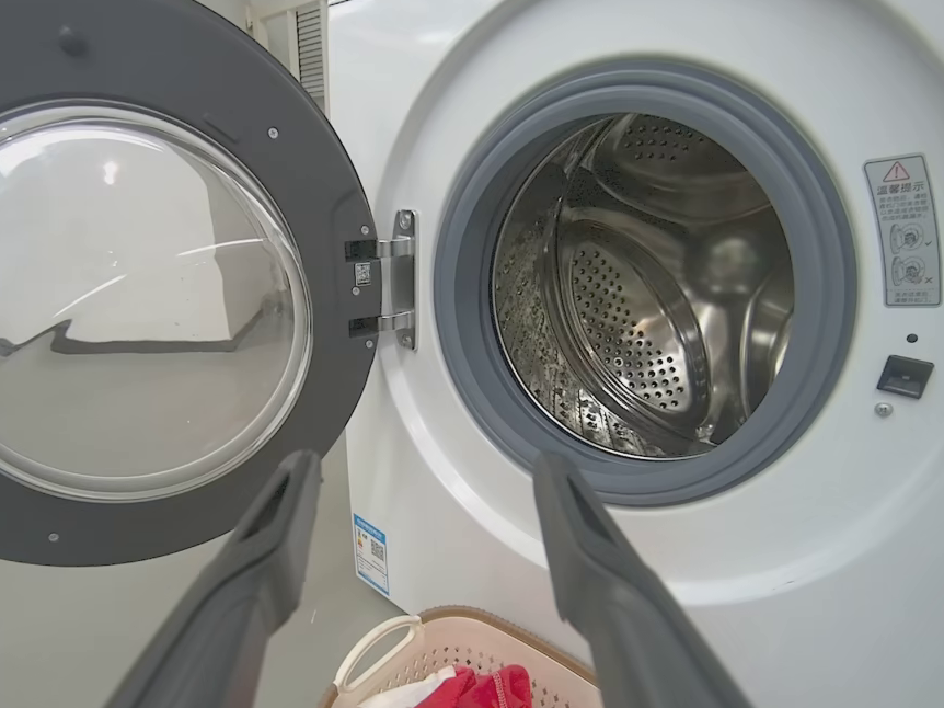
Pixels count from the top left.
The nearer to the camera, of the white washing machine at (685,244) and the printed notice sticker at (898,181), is the printed notice sticker.
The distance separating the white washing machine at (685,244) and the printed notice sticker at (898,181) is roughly 40.3cm.
